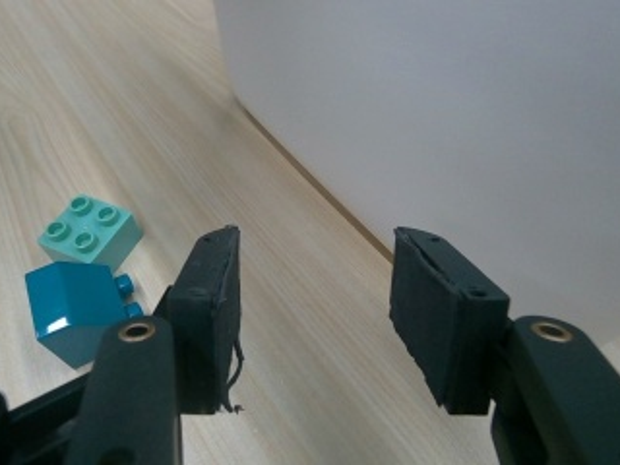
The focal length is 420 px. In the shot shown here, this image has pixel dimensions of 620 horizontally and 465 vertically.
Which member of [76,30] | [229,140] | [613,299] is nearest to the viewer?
[613,299]

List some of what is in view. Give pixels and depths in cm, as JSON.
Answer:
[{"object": "light teal brick", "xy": [88, 231], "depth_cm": 18.1}]

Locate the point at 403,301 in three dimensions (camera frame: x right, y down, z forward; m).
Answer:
(0.021, 0.015, 0.096)

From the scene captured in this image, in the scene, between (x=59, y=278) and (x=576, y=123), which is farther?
(x=59, y=278)

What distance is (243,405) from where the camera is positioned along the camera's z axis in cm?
16.1

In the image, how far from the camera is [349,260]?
0.203 metres

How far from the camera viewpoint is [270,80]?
207 millimetres

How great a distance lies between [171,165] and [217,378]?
189mm

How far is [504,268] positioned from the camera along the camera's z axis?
13.5cm

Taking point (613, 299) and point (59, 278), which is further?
point (59, 278)

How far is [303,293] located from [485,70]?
117 millimetres

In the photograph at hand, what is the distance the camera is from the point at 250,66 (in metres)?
0.217

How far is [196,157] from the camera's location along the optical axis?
0.242 meters

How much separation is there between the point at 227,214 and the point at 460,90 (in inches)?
5.26

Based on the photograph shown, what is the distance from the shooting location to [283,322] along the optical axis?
183 mm

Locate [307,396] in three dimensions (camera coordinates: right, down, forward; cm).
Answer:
(-0.1, 6.4, 16.4)

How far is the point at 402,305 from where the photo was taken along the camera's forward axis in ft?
0.320
